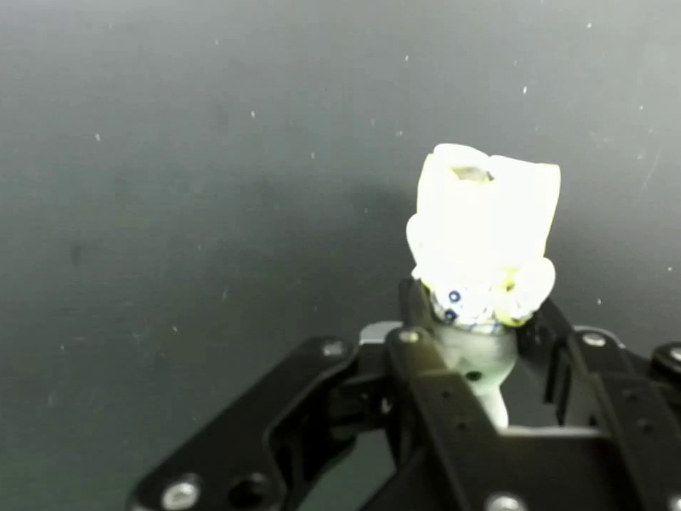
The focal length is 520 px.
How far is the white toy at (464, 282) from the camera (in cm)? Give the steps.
Physical size ≈ 4.1 cm
Opposite edges: (412, 271), (544, 299)
Size in pixels = √((544 − 412)² + (299 − 271)²) = 135 px
Distance from the camera = focal length × physical size / size in pixels = 520 × 4.1 / 135 = 15.8 cm
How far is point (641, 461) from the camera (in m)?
0.079
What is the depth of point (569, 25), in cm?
21.0
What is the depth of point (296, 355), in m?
0.118
